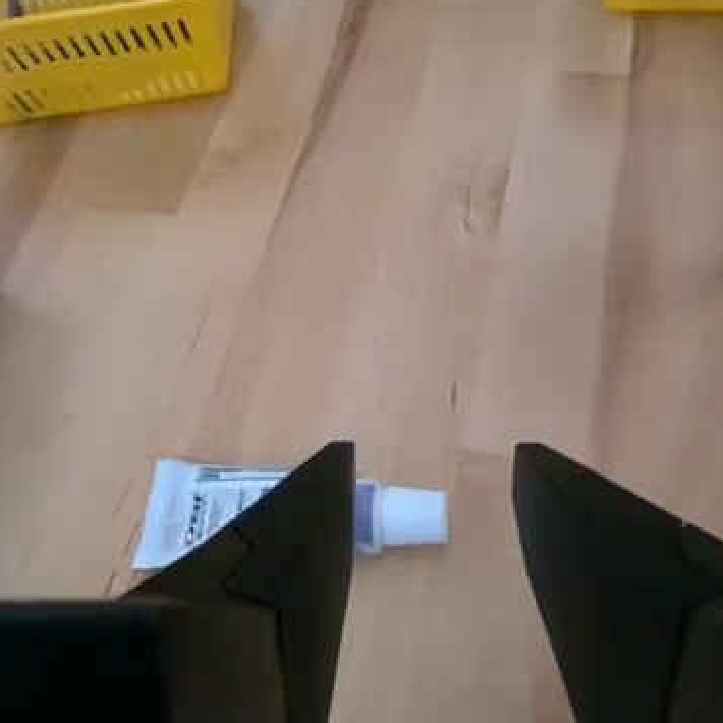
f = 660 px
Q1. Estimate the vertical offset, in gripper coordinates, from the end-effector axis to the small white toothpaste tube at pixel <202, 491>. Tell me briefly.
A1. It's 0.055m down in the gripper's frame.

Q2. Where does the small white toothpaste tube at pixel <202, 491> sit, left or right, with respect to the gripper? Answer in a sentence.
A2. For alignment with the small white toothpaste tube at pixel <202, 491>, the direction of travel is left.

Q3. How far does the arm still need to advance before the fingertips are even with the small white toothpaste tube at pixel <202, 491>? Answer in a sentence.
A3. Along where the gripper points, the separation between its tips and the small white toothpaste tube at pixel <202, 491> is 0.087m.

